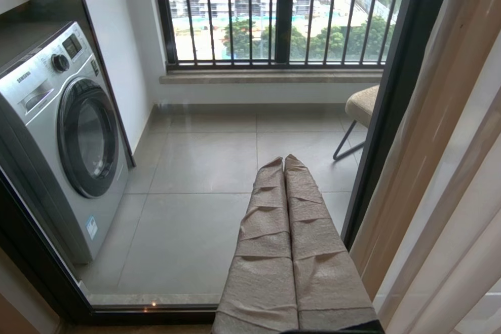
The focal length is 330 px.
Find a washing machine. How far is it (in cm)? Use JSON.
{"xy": [24, 66], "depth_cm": 96.3}
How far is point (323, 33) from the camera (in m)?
2.074
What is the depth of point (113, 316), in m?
1.197
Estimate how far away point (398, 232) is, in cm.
62.4
